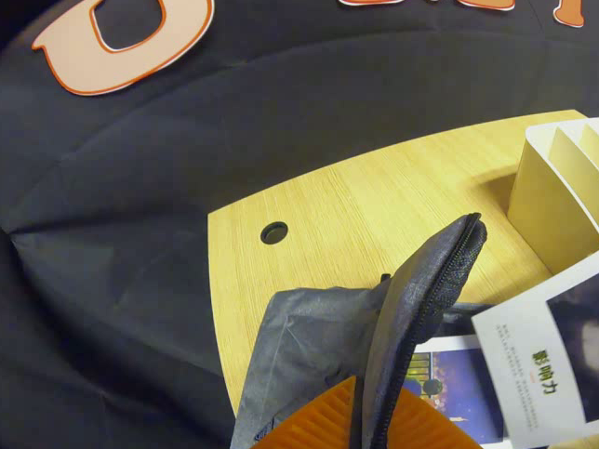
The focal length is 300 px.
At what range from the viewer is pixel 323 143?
0.58m

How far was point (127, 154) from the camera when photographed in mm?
447

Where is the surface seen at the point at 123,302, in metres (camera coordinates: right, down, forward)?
(-0.437, 0.187, 0.606)

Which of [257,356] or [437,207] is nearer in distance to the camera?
[257,356]

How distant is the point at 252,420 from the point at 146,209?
47.1 centimetres

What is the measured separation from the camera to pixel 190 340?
2.202 feet

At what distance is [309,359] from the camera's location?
34.4 centimetres

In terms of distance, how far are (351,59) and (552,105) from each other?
0.61 meters

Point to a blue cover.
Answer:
(464,390)

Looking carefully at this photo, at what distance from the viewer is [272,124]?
50.9cm

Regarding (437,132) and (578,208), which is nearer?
(578,208)

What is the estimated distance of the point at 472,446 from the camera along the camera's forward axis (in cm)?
5.8

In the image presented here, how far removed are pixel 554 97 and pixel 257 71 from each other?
743mm

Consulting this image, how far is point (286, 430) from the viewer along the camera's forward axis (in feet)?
0.27

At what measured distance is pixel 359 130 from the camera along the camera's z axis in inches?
22.52

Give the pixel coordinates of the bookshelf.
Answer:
(579, 191)

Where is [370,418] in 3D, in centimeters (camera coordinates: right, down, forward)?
(2.2, 8.0, 8.4)

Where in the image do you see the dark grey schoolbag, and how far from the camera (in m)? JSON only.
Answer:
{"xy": [319, 340], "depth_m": 0.358}

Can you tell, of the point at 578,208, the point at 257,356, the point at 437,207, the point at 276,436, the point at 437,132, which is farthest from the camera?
the point at 437,132

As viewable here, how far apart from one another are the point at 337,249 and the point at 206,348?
486mm

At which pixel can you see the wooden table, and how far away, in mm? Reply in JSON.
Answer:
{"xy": [348, 201], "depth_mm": 550}
